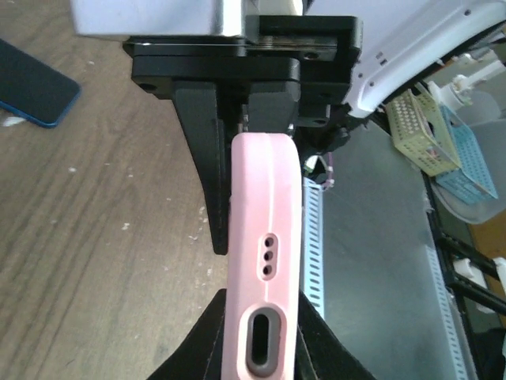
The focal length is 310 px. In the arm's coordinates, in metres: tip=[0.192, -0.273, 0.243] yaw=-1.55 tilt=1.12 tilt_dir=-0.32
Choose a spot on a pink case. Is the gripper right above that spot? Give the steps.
Pink case: at (266, 201)
Where the gripper would land: (98, 360)
Offset right in the image ≈ -0.025 m (as if seen from straight overhead; perspective puts the point's pixel right of the landing spot)
Offset up in the image ≈ 0.009 m
Image right, in the arm's axes = (cos(yaw), sin(yaw)) = (cos(-1.55), sin(-1.55)) = (0.021, -1.000)
Image up, in the arm's axes = (-sin(yaw), cos(yaw)) = (1.000, 0.021)
Move = offset right * image right + offset up * image up = -0.025 * (0.021, -1.000) + 0.009 * (1.000, 0.021) = (0.008, 0.025) m
Goal = tip + move = (0.192, -0.273) + (0.008, 0.025) = (0.200, -0.248) m
Length of the move = sqrt(0.008^2 + 0.025^2) = 0.026 m
Lined up (within 0.02 m)? 0.026 >= 0.02, so no
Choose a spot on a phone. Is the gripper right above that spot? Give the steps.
Phone: at (37, 93)
Where the gripper would land: (98, 360)
Offset right in the image ≈ -0.124 m
Offset up in the image ≈ 0.238 m
Image right, in the arm's axes = (cos(yaw), sin(yaw)) = (cos(-1.55), sin(-1.55)) = (0.021, -1.000)
Image up, in the arm's axes = (-sin(yaw), cos(yaw)) = (1.000, 0.021)
Move = offset right * image right + offset up * image up = -0.124 * (0.021, -1.000) + 0.238 * (1.000, 0.021) = (0.235, 0.129) m
Goal = tip + move = (0.192, -0.273) + (0.235, 0.129) = (0.427, -0.144) m
Length of the move = sqrt(0.235^2 + 0.129^2) = 0.268 m
Lined up (within 0.02 m)? 0.268 >= 0.02, so no
